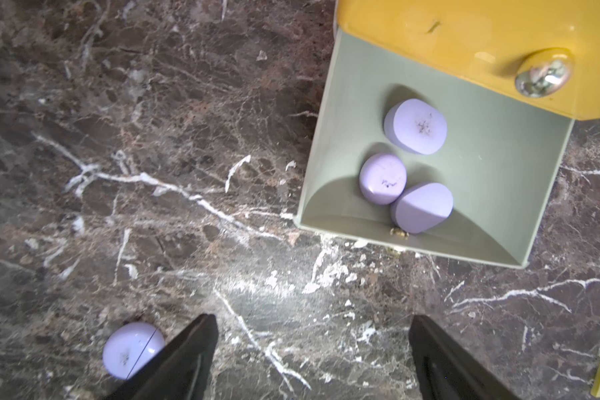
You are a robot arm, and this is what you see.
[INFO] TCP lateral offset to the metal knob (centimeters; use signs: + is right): +12
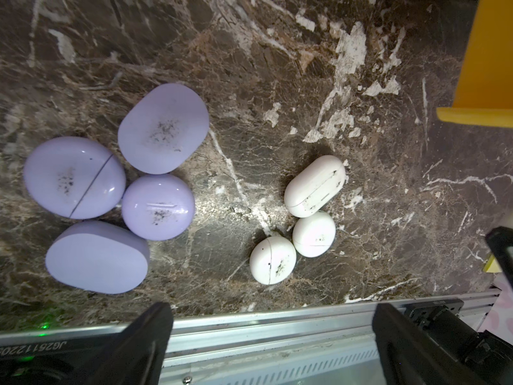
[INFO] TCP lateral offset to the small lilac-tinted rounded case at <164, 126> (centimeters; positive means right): -7
